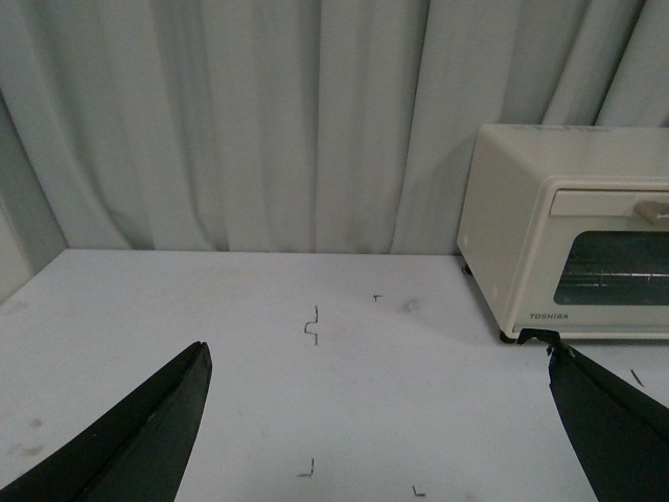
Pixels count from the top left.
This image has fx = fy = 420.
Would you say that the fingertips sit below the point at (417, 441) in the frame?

No.

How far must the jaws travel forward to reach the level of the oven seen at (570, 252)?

Moving straight along its axis, the tool tip reaches the level of the oven seen at (570, 252) after 28.7 centimetres.

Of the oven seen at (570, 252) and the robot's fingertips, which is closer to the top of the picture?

The oven seen at (570, 252) is closer to the top edge than the robot's fingertips.

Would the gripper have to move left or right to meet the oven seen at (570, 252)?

Aligning the TCP with the oven seen at (570, 252) requires a shift to the right.

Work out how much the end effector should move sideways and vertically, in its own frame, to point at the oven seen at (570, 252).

To line the gripper up with the oven seen at (570, 252) in its own frame, it should move 23.0 centimetres right and 13.6 centimetres down.

